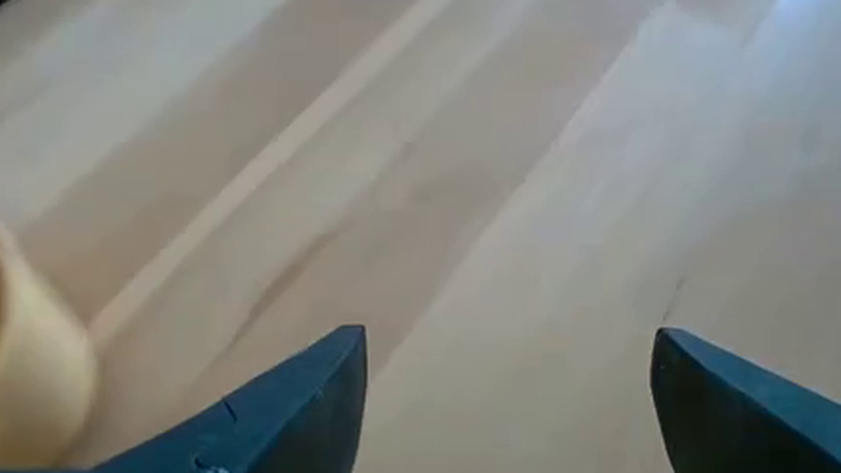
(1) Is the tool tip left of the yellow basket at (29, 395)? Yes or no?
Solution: No.
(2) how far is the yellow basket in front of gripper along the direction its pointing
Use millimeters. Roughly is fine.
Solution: 42 mm.
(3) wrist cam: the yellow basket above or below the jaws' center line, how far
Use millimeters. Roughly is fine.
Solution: Down 36 mm.
